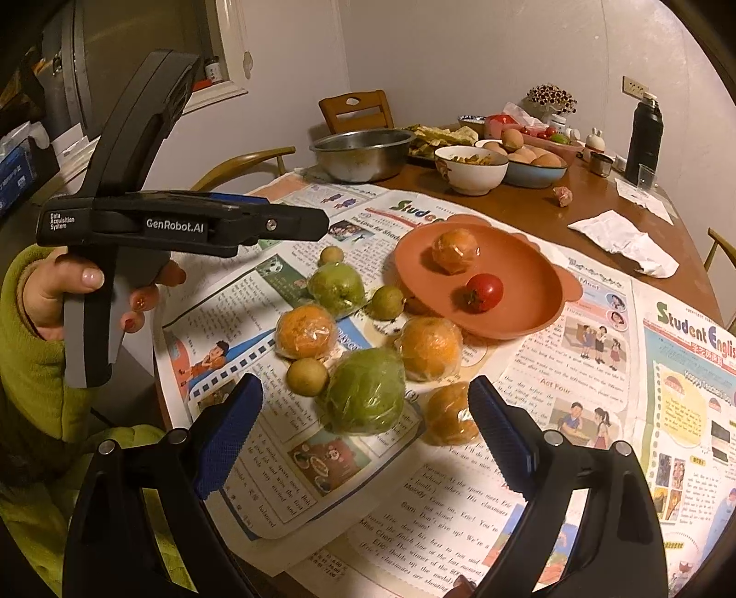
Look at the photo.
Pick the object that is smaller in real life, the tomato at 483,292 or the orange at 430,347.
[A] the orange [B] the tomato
[B]
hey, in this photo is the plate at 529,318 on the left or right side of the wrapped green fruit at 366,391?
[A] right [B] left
[A]
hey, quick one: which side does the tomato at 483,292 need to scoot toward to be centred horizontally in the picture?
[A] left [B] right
[A]
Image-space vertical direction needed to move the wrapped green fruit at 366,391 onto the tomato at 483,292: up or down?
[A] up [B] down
[A]
